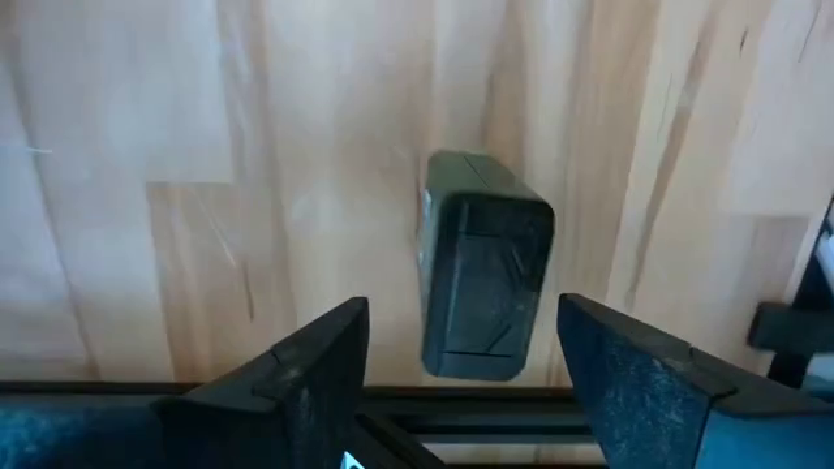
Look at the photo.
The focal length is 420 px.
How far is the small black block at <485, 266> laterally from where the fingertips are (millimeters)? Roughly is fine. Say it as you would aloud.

Right seven millimetres

